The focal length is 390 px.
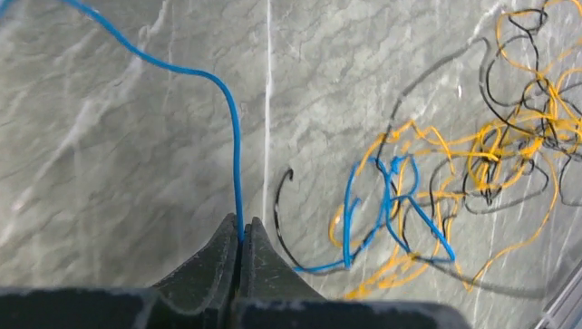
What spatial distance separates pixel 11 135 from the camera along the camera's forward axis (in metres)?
0.118

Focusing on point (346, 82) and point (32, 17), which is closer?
point (32, 17)

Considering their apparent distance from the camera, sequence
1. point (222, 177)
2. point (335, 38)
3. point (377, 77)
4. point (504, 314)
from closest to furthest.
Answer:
point (222, 177) → point (335, 38) → point (377, 77) → point (504, 314)

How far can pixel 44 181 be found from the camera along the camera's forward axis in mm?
125

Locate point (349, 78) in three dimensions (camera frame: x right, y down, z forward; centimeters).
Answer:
(3.0, -4.4, 20.6)

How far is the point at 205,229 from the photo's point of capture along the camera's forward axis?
165 mm

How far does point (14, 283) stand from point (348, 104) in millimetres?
165

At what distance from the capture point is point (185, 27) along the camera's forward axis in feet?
0.488

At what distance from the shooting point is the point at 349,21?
0.658 feet

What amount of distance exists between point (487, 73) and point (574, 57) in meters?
0.155

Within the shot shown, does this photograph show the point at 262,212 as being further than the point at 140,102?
Yes

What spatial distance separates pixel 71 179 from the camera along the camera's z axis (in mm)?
130

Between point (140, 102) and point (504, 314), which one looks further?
point (504, 314)

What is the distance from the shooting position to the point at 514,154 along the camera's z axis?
0.330 m

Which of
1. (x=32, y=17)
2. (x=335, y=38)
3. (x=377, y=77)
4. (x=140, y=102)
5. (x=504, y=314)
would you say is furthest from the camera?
(x=504, y=314)

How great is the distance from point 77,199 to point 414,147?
192mm

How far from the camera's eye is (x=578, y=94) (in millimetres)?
398

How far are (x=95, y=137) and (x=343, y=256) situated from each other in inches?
5.60

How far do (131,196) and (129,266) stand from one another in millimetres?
28

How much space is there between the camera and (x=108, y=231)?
0.140 metres

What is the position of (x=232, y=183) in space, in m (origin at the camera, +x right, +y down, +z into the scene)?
(-0.026, 0.008, 0.170)

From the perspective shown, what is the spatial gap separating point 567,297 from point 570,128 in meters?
0.206

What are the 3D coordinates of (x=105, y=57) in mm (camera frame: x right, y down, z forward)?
(-65, -37, 133)
